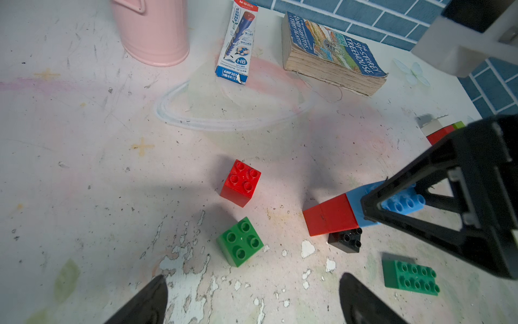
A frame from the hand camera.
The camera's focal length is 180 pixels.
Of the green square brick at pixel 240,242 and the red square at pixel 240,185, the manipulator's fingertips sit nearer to the green square brick.
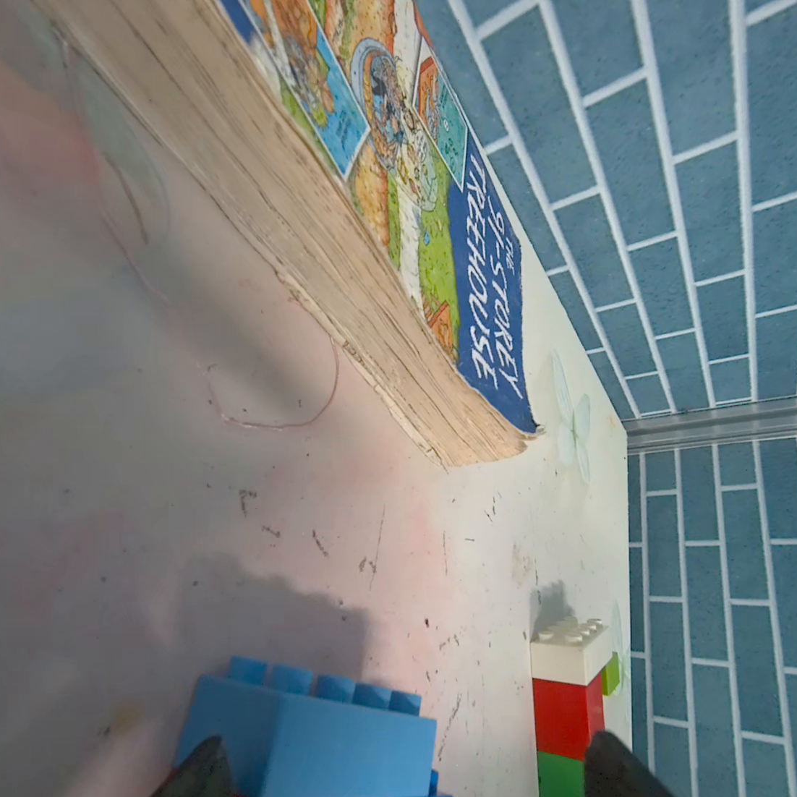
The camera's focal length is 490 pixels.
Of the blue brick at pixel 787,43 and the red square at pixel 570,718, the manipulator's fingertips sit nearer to the red square.
